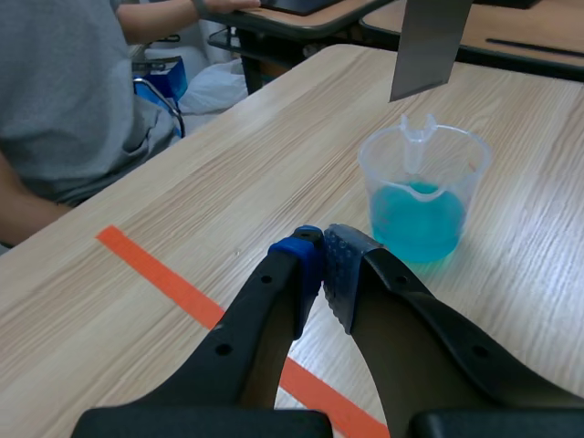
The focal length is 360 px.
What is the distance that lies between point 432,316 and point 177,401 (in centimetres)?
4.7

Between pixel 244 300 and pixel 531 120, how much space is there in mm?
482

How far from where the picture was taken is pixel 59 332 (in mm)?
291

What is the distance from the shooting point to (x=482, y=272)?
291 mm

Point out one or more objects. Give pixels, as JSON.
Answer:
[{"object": "blue beaker", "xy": [425, 196]}]

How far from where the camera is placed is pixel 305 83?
1.835 feet

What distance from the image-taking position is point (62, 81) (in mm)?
567

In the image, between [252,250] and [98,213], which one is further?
[98,213]

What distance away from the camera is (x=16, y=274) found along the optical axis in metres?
0.341

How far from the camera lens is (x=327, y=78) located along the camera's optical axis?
564mm

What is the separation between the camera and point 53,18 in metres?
0.544

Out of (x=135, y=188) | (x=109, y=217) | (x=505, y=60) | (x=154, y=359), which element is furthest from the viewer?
(x=505, y=60)

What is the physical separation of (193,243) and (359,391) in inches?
7.91

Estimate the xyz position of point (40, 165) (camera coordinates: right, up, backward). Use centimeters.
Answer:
(-41.1, 9.9, -57.3)

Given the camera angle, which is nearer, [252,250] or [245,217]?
[252,250]

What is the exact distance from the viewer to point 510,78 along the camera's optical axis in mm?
503

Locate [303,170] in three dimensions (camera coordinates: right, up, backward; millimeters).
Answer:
(10, 64, -406)

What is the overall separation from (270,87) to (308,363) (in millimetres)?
444
